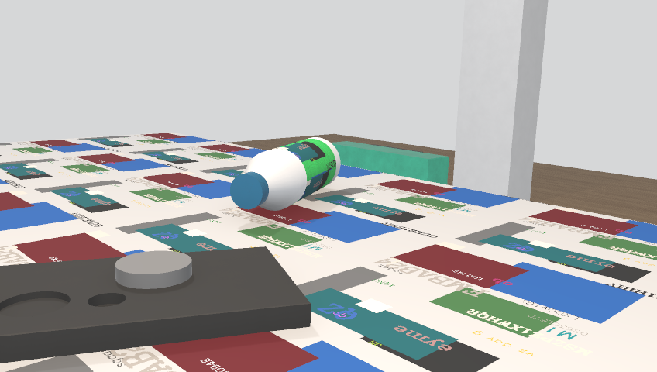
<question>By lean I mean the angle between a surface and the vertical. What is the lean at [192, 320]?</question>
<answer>1°</answer>
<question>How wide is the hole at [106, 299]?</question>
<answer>1.9 cm</answer>
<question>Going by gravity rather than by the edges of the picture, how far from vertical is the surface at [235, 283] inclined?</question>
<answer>90°</answer>
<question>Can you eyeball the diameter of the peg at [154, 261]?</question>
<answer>4.2 cm</answer>
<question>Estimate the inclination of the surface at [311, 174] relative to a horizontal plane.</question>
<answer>83°</answer>
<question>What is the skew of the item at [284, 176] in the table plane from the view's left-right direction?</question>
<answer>72°</answer>
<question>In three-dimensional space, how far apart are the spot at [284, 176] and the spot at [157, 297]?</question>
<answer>23.5 cm</answer>
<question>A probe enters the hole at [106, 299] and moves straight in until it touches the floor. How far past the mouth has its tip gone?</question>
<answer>0.6 cm</answer>
